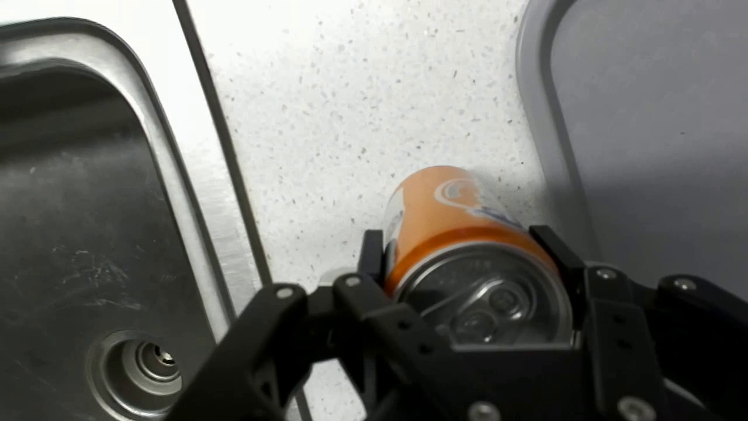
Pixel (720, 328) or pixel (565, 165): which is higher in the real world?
Pixel (720, 328).

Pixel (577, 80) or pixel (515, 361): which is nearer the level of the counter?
Pixel (577, 80).

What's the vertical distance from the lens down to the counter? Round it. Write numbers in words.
Twenty-four centimetres.

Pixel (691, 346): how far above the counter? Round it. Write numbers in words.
Thirteen centimetres.

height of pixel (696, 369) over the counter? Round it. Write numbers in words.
Thirteen centimetres.

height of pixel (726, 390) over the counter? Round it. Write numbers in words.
Fourteen centimetres.

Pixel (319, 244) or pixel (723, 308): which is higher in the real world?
Pixel (723, 308).

